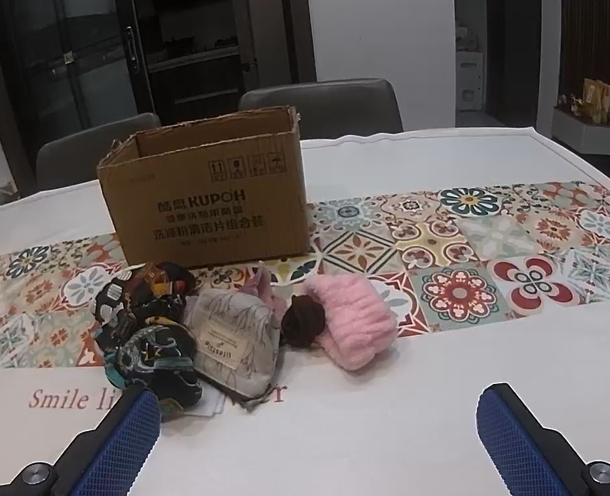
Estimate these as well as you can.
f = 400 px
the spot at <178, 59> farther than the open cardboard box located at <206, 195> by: 2720 mm
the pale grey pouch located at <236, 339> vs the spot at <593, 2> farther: The spot at <593, 2>
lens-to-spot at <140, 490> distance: 251 mm
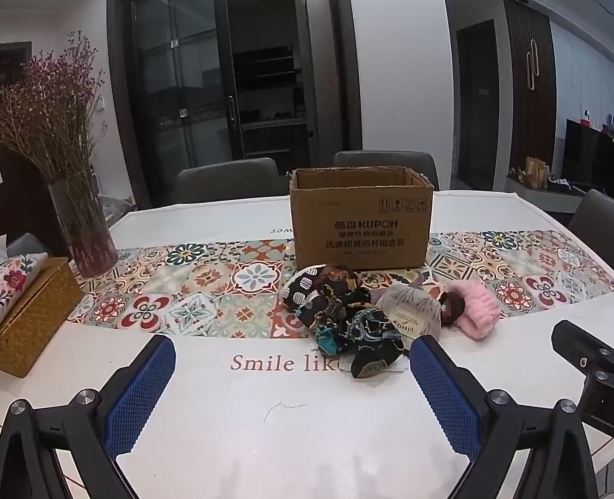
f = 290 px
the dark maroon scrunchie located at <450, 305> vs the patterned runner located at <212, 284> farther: The patterned runner
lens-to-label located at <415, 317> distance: 338 mm
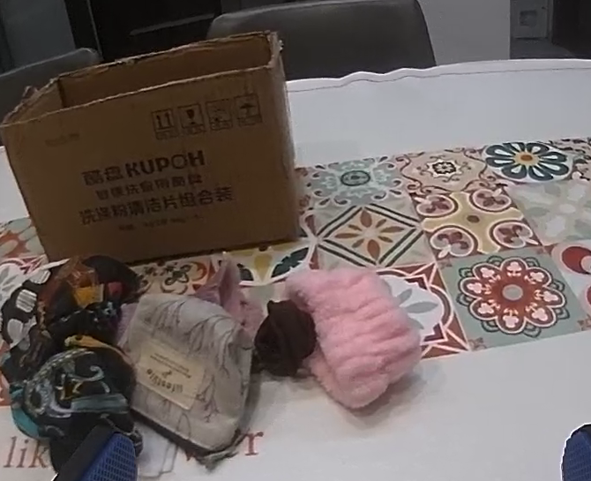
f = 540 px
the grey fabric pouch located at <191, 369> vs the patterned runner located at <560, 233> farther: The patterned runner
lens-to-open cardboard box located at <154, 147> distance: 406 mm
